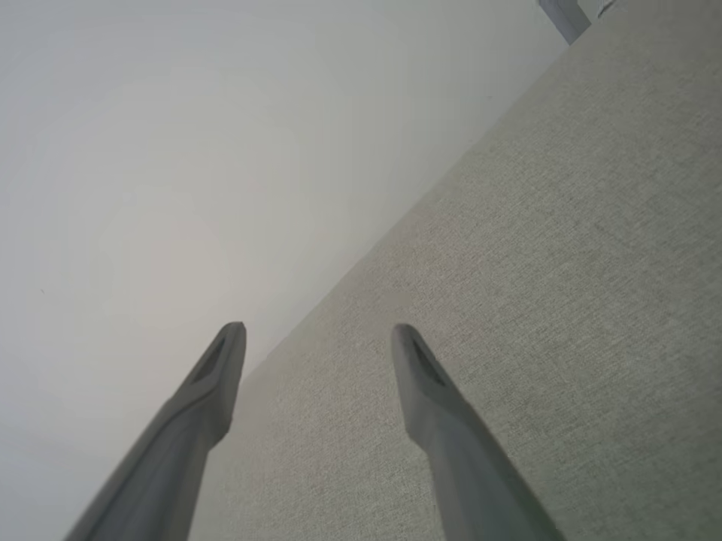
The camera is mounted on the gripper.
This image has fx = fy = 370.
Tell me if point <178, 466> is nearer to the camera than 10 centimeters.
yes
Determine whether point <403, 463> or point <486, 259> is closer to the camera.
point <403, 463>
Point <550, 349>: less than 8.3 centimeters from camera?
no
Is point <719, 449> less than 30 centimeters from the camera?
yes
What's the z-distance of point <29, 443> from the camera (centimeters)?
approx. 67.4 centimeters
